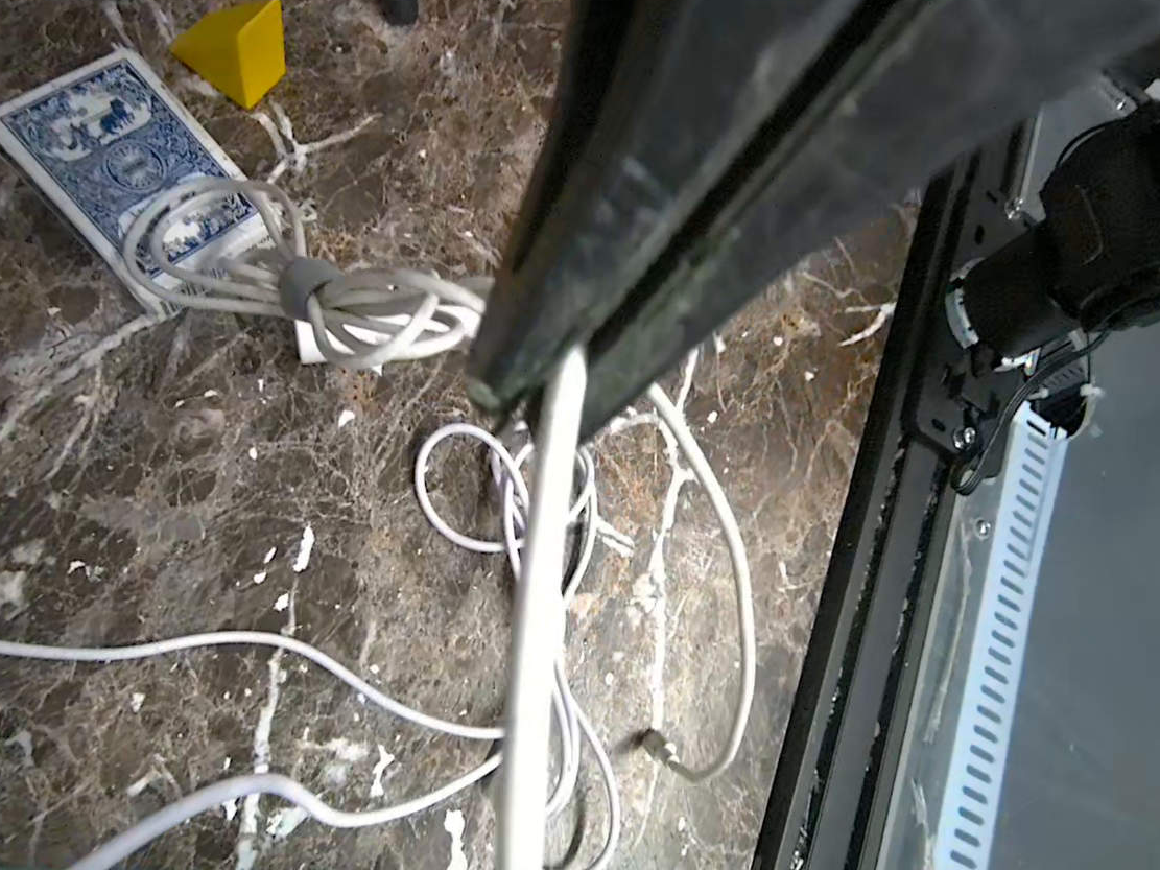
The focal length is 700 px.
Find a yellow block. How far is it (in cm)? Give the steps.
Pixel: (232, 45)
Endpoints: (207, 80), (280, 7)
Apparent size = √((280 − 207)² + (80 − 7)²) = 103 px
Real size ≈ 4.6 cm
Depth = focal length × real size / apparent size = 700 × 4.6 / 103 = 31.3 cm
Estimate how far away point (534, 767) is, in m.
0.065
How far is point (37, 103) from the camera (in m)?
0.280
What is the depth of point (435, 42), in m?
0.372
